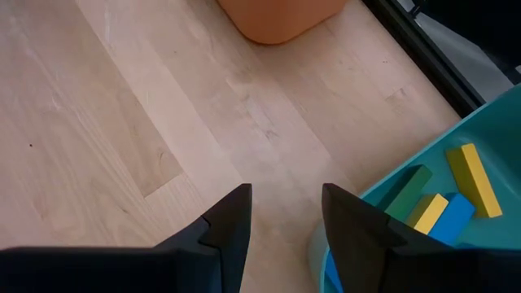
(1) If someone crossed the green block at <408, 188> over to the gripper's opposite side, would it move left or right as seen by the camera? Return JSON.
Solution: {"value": "left"}
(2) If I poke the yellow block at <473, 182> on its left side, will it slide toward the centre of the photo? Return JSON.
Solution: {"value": "no"}
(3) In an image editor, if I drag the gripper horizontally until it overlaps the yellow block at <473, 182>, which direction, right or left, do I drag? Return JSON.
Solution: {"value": "right"}
